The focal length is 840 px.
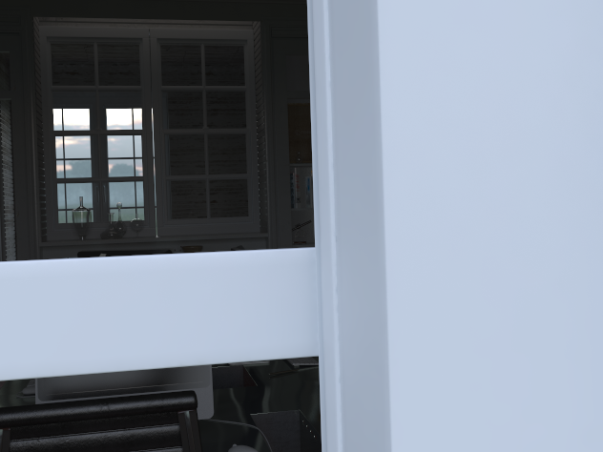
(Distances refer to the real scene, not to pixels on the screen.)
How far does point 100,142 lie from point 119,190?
35 cm

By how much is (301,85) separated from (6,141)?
3.08 meters

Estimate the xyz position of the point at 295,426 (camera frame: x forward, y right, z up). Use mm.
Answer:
(2800, -20, -662)

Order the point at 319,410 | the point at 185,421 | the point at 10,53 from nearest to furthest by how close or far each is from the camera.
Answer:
1. the point at 185,421
2. the point at 319,410
3. the point at 10,53

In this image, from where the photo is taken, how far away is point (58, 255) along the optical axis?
5.75 metres

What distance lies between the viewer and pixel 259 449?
237cm

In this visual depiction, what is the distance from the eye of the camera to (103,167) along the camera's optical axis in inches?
235

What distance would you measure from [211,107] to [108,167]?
2.75 ft

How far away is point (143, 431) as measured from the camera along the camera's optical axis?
184cm

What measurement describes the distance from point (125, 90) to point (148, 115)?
0.78ft

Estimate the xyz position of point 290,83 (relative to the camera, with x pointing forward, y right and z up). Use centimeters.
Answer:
(866, -11, 146)

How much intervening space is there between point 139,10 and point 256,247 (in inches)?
70.4

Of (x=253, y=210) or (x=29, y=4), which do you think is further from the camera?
(x=253, y=210)

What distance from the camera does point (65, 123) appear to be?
5.90 meters

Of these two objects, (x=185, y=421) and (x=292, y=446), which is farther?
(x=292, y=446)

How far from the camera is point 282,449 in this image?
9.17 ft

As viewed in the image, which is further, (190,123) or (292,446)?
(190,123)

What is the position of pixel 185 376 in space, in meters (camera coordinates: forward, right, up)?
(2.45, -0.33, -0.43)

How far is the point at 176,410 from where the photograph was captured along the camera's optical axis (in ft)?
5.96

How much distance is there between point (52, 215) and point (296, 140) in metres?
1.75

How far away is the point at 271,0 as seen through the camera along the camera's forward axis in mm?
5759

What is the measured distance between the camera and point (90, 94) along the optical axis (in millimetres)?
5931

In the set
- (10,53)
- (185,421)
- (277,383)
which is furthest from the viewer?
(10,53)
